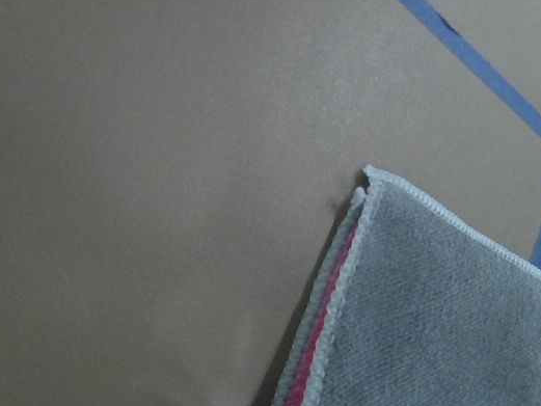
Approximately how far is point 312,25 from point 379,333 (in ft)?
0.383

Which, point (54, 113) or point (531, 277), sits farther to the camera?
point (531, 277)

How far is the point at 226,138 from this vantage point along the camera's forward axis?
0.532 ft

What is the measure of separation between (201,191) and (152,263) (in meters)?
0.028

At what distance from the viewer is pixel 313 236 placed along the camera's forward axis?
0.173m

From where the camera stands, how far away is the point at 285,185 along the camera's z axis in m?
0.170

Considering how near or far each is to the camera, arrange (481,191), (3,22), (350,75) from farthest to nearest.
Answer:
1. (481,191)
2. (350,75)
3. (3,22)

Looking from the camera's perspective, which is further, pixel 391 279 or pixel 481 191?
pixel 481 191

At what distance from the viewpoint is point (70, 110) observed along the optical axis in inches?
5.57

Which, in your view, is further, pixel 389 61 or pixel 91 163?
pixel 389 61

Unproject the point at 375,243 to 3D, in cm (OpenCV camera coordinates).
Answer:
(3.9, 1.5, 18.0)

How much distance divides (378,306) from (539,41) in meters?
0.162

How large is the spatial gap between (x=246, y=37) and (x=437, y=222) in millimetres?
105

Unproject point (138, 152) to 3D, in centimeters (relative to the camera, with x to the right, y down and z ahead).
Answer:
(-4.1, -1.6, 14.9)

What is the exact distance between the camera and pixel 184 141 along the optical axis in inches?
6.13

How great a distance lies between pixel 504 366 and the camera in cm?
20.4

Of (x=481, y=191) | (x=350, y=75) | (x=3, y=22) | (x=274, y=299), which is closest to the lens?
(x=3, y=22)

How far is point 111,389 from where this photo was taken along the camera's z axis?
0.141 meters

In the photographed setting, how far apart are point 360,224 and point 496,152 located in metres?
0.087

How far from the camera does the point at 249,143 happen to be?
0.166 metres

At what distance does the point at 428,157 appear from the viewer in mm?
200

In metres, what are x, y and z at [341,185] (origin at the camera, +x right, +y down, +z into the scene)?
(0.026, -0.007, 0.180)

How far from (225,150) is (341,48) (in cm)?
6.3
